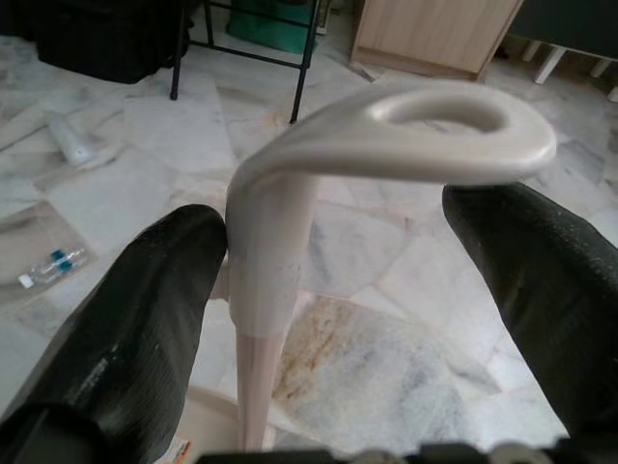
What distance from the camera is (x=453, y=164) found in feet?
0.201

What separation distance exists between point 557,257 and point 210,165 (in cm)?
110.3

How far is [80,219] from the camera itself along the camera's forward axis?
0.917m

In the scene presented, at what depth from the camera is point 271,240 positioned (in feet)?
0.325

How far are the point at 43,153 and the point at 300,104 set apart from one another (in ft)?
2.641

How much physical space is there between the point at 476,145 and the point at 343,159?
2.2cm

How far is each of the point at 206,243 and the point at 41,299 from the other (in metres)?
0.881

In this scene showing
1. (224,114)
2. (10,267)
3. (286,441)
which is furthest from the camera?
(224,114)

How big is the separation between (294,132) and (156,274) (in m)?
0.036

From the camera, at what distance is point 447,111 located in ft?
0.241

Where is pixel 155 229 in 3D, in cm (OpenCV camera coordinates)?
(-3.2, 0.0, 8.1)

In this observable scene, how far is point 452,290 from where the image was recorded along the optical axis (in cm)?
98.7

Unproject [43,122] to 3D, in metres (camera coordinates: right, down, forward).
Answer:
(-0.749, -0.297, 1.097)

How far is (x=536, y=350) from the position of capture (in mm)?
74

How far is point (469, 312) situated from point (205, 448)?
66.2cm

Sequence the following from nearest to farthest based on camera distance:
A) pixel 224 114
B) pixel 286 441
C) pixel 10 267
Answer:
pixel 286 441
pixel 10 267
pixel 224 114

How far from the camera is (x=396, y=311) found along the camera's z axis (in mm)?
916

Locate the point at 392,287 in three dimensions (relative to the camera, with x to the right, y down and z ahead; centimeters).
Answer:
(20.5, 14.7, 95.8)

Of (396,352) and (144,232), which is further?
(396,352)

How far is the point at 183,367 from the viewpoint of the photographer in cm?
7.4

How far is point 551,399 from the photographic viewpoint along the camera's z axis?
0.072 meters

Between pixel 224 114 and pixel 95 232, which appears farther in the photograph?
pixel 224 114
